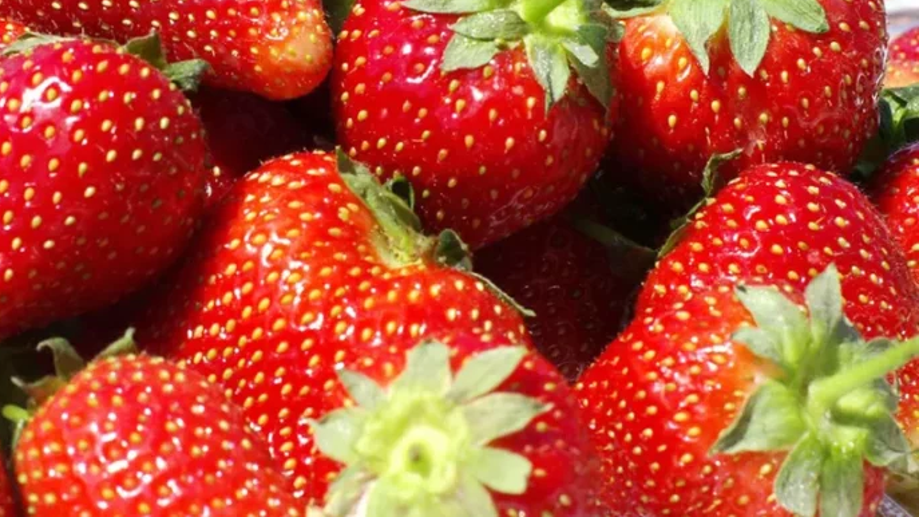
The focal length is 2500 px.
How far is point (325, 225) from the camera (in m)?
0.26
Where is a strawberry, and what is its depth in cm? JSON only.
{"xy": [309, 296], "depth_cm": 25.3}
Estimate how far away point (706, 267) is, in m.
0.27
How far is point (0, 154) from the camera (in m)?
0.25
